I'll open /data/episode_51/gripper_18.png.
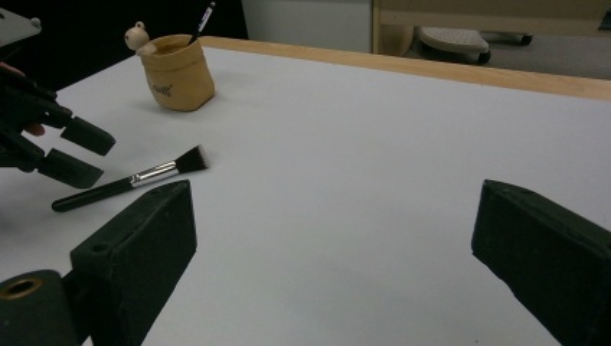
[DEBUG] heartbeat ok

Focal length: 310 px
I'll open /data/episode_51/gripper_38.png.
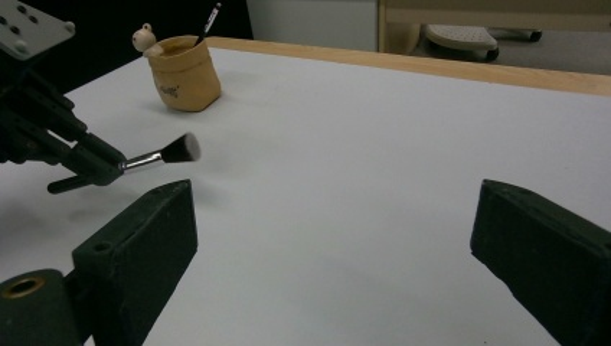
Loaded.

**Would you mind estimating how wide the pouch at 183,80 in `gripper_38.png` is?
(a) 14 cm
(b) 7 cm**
(b)

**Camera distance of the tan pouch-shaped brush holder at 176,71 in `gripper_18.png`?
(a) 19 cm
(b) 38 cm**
(b)

